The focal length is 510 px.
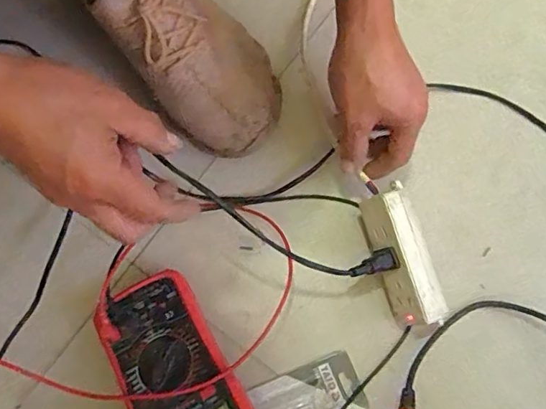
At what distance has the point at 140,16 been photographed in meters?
0.435

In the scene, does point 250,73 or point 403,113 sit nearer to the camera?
point 403,113

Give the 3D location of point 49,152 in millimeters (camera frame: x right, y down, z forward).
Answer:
(-130, -30, 298)

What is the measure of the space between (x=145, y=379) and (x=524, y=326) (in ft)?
1.137

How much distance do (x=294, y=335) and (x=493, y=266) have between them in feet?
0.665

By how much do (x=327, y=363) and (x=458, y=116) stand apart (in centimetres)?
28.2

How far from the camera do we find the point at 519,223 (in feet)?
1.669

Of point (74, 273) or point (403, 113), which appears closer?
point (403, 113)

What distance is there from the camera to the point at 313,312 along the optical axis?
48.5cm

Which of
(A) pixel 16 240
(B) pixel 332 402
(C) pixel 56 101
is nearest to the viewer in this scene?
(C) pixel 56 101

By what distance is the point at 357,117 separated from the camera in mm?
413

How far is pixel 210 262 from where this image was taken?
0.498 metres

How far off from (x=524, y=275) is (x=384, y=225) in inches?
6.11

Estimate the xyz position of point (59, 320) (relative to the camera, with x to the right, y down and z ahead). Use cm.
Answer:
(-20.1, 10.9, 48.2)

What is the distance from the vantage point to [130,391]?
0.414 meters

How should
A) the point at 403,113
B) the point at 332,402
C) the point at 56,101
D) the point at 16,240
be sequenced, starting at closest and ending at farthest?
the point at 56,101, the point at 403,113, the point at 332,402, the point at 16,240

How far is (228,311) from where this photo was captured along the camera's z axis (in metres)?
0.488

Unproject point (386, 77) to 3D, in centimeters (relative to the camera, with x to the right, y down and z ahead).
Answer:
(8.8, -9.8, 39.5)

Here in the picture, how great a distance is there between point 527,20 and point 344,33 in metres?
0.283

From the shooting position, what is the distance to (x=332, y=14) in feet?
1.799

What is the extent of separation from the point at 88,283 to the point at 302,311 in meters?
0.209

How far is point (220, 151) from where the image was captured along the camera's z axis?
489 millimetres
